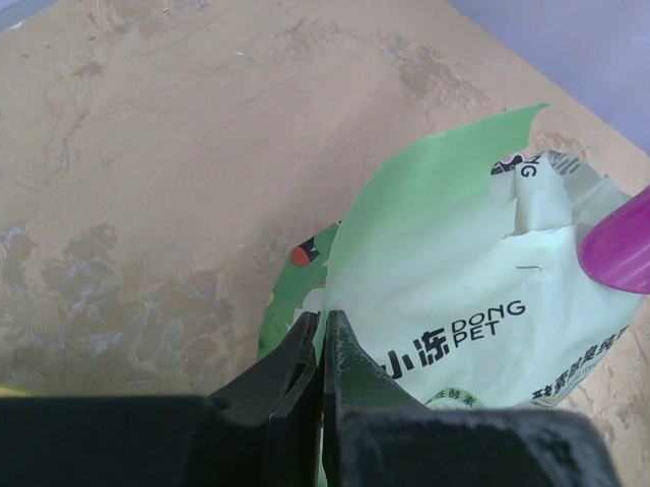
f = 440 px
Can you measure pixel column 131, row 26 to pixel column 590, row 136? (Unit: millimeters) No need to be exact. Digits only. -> 549
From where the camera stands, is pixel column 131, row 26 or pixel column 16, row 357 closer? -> pixel column 16, row 357
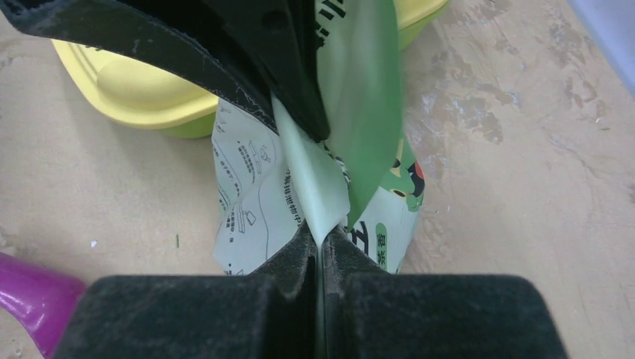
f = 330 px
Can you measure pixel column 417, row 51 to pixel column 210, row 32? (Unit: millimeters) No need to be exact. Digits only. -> 336
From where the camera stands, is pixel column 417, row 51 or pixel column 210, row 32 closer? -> pixel column 210, row 32
